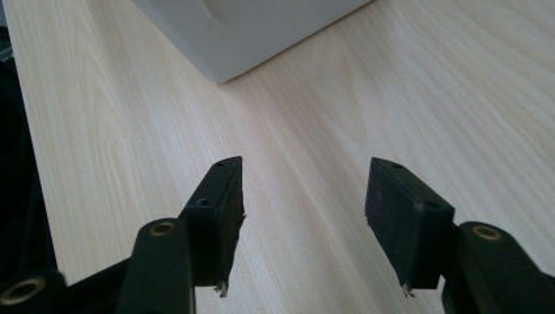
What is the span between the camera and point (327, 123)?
0.195 m

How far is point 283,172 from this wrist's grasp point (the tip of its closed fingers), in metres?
0.081

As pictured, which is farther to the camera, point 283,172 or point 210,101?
point 210,101

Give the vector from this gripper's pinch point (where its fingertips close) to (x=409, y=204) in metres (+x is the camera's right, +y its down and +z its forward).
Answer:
(0.026, 0.006, -0.037)

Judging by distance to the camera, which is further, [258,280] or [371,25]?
[371,25]

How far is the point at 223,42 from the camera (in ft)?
0.562

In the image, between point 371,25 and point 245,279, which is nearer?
point 245,279

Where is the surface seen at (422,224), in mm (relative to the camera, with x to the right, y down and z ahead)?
(36, 17, 70)

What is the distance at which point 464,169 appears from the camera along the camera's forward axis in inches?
6.76

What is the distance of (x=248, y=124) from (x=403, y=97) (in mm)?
108

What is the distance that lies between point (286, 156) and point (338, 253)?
0.071 meters

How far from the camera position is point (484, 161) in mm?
170

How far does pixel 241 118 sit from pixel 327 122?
0.205 ft

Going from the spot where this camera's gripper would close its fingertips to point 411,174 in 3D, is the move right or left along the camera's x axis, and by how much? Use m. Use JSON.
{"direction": "right", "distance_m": 0.032}

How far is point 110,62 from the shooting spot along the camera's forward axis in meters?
0.246

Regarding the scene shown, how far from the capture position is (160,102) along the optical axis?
0.226 m

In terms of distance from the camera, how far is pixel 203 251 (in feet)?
0.243

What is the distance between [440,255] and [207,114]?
0.592 feet

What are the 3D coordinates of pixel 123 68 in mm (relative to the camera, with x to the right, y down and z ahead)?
(-131, -75, 242)

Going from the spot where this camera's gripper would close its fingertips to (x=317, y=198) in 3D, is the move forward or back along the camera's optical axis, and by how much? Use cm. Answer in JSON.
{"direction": "forward", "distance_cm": 7.2}

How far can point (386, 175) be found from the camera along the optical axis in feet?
0.292

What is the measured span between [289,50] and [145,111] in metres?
0.123

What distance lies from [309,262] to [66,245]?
0.599ft

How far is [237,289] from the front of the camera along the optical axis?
0.594 ft

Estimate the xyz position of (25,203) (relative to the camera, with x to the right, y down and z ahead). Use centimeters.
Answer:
(-25.5, 4.7, 28.6)
